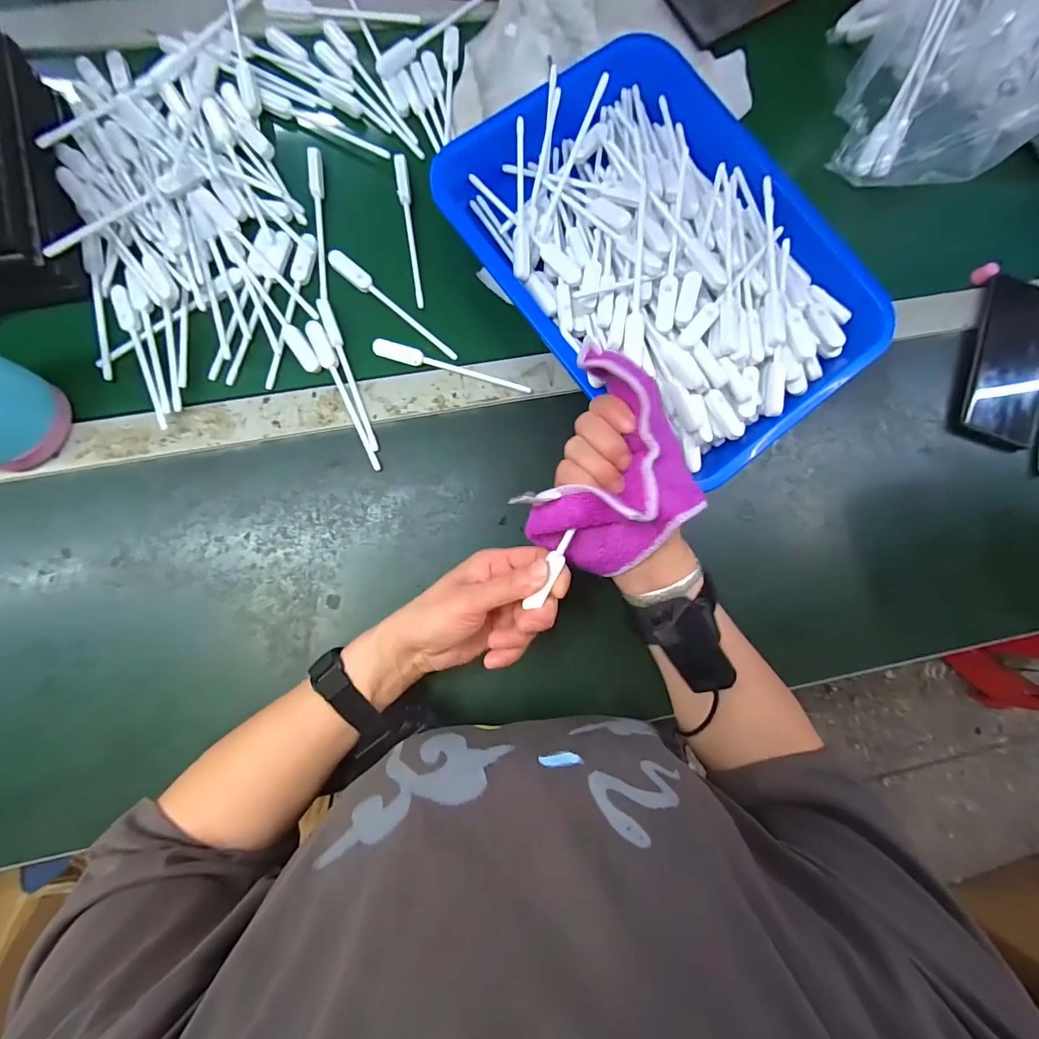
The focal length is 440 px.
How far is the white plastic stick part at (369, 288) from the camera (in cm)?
40.4
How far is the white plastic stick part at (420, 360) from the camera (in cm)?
40.0
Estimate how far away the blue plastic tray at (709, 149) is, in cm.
39.2
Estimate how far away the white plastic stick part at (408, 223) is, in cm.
40.9
